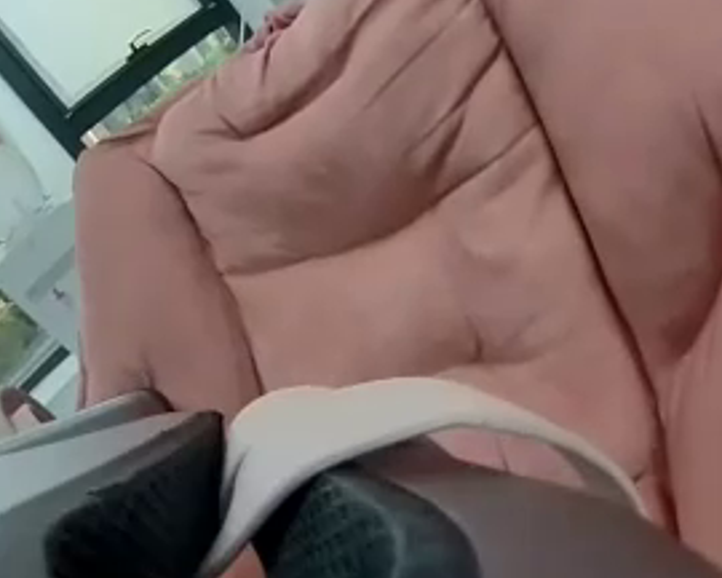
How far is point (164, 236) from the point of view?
0.408 meters

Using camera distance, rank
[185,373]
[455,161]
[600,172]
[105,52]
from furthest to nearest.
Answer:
[105,52] > [185,373] > [455,161] > [600,172]

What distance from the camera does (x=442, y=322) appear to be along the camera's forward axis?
376 millimetres

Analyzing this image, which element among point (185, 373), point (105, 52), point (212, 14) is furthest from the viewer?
point (212, 14)

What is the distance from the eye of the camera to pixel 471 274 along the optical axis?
0.352 meters

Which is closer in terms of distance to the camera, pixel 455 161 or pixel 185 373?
pixel 455 161

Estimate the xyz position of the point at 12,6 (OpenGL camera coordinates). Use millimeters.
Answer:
(-1274, 1066, -918)

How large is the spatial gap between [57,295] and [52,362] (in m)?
0.689

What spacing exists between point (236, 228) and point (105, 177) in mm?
190

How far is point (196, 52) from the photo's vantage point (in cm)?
147.4

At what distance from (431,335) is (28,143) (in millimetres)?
1599

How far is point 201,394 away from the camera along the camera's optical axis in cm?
39.6

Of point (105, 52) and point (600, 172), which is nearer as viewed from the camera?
point (600, 172)

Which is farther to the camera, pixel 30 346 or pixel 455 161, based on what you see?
pixel 30 346

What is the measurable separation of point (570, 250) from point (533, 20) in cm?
17.0

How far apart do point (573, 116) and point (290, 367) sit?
33.8cm

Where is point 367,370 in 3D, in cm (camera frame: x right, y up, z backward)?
(0.8, -8.0, -41.0)

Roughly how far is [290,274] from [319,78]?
196 millimetres

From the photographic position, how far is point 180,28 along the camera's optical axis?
4.546 ft

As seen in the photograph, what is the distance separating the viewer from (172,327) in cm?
39.8

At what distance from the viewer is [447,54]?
0.298 meters

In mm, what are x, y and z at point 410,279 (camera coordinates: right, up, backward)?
(45, 8, -379)

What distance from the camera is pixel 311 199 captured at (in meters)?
0.366
